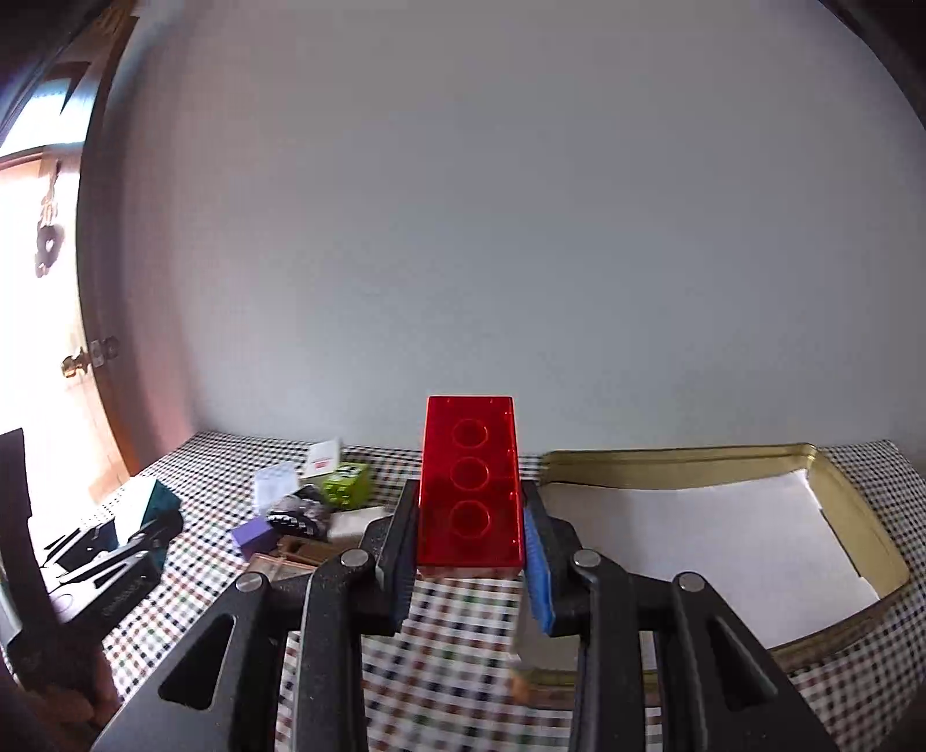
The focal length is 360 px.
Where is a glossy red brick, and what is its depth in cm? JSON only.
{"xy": [470, 480], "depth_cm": 11.2}
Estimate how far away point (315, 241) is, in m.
0.360
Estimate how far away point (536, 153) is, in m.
0.268
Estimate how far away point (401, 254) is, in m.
0.342
